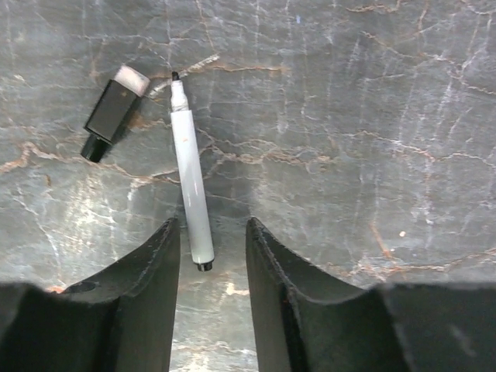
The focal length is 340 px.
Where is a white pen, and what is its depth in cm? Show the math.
Location: (201, 244)
Edges: (174, 72), (205, 270)
Span in pixels = √((205 − 174)² + (270 − 72)²) = 200 px
True span ≈ 8.9 cm
Distance = focal length × true span / span in pixels = 340 × 8.9 / 200 = 15.1 cm
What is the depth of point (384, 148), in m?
0.153
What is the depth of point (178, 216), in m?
0.153
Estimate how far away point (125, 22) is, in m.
0.135
